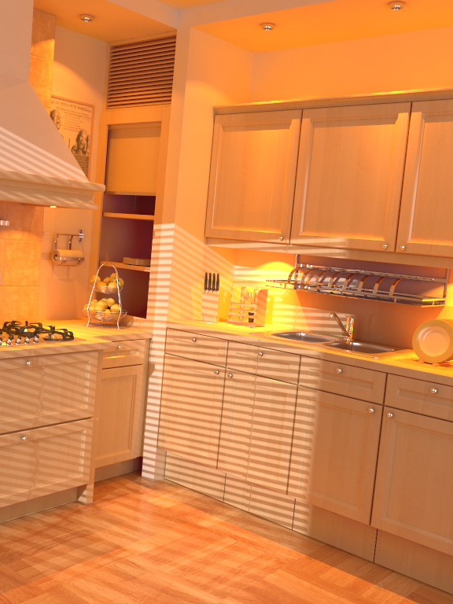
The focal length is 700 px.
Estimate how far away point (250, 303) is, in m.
4.09
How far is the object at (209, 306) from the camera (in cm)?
412.9
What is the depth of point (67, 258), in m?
4.17
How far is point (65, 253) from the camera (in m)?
4.15
